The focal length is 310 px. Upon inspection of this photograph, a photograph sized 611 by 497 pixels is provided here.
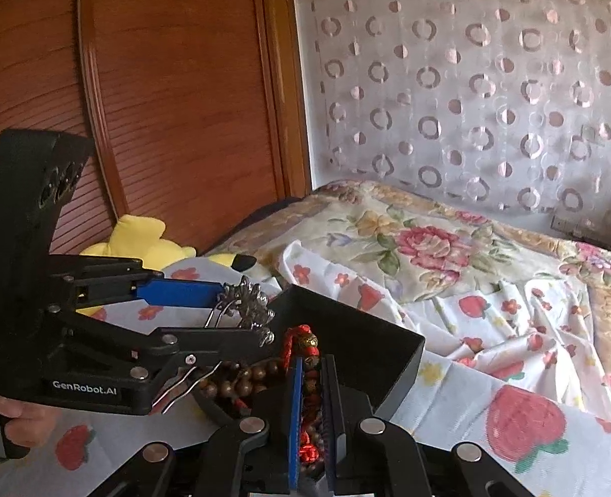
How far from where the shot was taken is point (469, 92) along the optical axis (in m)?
1.452

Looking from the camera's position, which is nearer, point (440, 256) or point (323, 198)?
point (440, 256)

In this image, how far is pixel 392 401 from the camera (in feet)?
0.586

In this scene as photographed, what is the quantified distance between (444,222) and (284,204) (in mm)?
646

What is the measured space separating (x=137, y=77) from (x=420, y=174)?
1.696 m

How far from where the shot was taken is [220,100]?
0.984 m

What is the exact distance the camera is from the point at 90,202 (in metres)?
0.732

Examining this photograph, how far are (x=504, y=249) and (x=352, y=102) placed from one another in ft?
4.835

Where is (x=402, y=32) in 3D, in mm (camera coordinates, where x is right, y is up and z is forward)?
(567, 1342, 1492)

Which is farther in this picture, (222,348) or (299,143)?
(299,143)

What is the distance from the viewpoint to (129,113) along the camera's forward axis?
2.398 feet

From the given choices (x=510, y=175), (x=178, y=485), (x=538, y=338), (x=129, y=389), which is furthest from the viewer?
(x=510, y=175)

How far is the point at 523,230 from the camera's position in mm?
985

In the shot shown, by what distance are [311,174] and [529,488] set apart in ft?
7.809

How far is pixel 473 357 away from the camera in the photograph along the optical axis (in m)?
0.477

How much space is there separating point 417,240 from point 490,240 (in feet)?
0.923

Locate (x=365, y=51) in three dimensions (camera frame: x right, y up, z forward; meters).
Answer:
(0.374, 1.285, 1.687)

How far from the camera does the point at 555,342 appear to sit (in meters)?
0.414

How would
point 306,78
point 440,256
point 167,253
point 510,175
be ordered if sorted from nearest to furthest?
point 167,253 < point 440,256 < point 510,175 < point 306,78

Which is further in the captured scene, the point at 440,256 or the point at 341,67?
the point at 341,67

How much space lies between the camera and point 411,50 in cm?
152.5

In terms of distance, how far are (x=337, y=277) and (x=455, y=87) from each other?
1.496 meters

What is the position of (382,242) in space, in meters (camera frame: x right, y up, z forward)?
(0.246, 0.023, 0.978)
